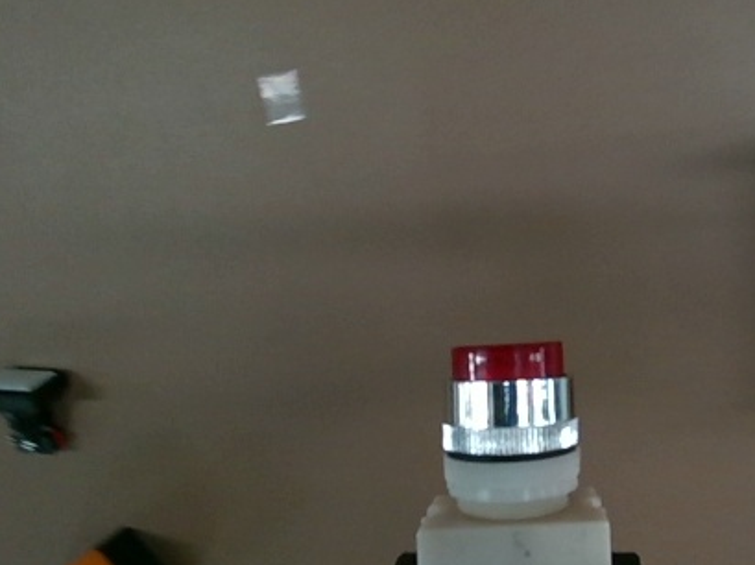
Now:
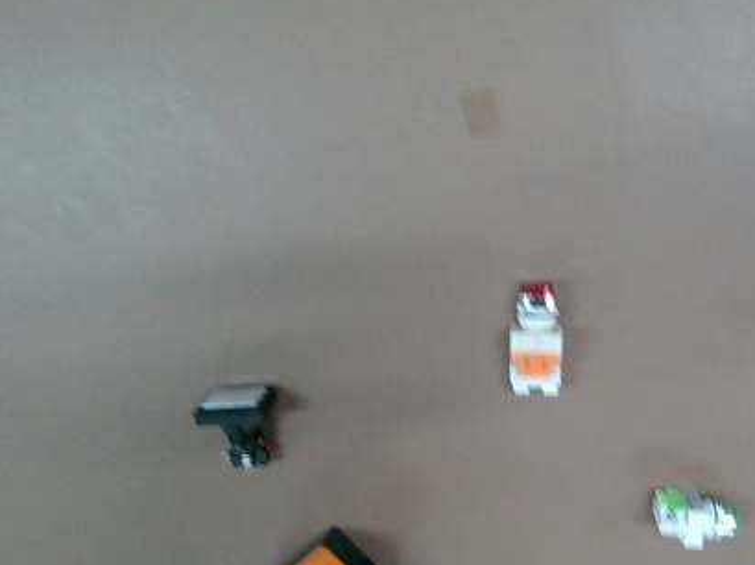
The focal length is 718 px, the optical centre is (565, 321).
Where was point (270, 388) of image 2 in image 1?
[61, 373]
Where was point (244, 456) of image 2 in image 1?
[26, 443]
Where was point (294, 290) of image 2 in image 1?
[87, 273]
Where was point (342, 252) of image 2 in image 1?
[136, 237]
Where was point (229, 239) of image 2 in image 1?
[21, 211]
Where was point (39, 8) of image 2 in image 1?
out of view
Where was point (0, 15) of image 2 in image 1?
out of view
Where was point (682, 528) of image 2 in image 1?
out of view
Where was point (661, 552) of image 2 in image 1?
out of view
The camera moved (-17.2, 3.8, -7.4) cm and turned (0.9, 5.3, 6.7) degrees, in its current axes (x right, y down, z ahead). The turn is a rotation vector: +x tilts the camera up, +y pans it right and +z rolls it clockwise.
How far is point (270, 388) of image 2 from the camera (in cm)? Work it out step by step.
Match in image 1: (61, 373)
Lens distortion: small
With the camera's turn undone = (61, 373) rotated by (-0.9, -5.3, -6.7) degrees = (-35, 456)
Disparity in x = -35 - 270 = -305 px
Pixels from centre = -35 - 565 = -600 px
Depth = (focal length * move right - pixels from centre * move ahead) / disparity = (718 * (-17.2) - (-600) * (-7.4)) / (-305) = (-12349.6 - 4440) / (-305) = -16789.6 / (-305) = 55.0 cm
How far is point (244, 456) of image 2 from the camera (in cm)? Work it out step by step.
Match in image 1: (26, 443)
Lens distortion: small
With the camera's turn undone = (26, 443) rotated by (-0.9, -5.3, -6.7) degrees = (-67, 536)
Disparity in x = -67 - 244 = -311 px
Pixels from centre = -67 - 565 = -632 px
Depth = (focal length * move right - pixels from centre * move ahead) / disparity = (718 * (-17.2) - (-632) * (-7.4)) / (-311) = (-12349.6 - 4676.8) / (-311) = -17026.4 / (-311) = 54.7 cm
